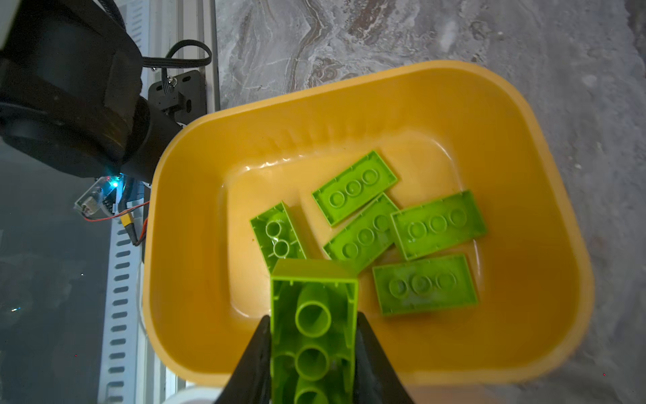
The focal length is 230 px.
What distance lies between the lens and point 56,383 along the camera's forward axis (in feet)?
0.719

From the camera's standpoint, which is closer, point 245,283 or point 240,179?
point 245,283

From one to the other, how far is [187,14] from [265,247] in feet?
1.020

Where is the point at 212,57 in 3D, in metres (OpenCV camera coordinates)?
(-0.113, -0.158, 0.272)

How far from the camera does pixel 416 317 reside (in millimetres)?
160

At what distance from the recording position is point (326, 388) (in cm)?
8.0

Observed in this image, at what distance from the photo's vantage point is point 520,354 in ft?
0.346

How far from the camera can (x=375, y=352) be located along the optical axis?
0.070m

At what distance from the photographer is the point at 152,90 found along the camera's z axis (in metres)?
0.269

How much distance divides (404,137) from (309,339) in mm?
173

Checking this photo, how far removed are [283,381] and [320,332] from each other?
2.4cm

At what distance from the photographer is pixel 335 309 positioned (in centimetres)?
8.3

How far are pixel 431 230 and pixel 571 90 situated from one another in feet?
0.538

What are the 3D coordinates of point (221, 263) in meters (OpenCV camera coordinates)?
(-0.078, 0.056, 0.206)

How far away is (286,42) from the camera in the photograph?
253 mm

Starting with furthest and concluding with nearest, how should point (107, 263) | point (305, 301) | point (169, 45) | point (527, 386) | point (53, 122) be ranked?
1. point (169, 45)
2. point (107, 263)
3. point (527, 386)
4. point (53, 122)
5. point (305, 301)

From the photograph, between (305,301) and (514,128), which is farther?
(514,128)
